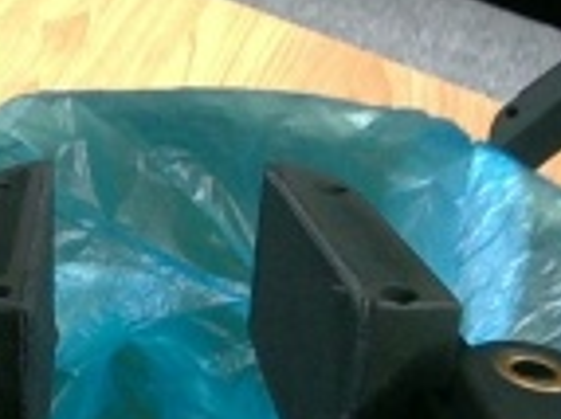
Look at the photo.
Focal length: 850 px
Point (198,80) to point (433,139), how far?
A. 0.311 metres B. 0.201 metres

A

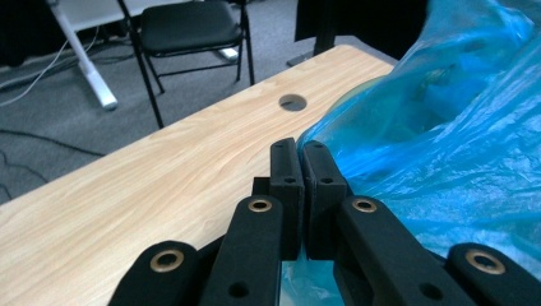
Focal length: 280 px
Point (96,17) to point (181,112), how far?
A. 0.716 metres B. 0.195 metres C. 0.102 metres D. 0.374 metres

A

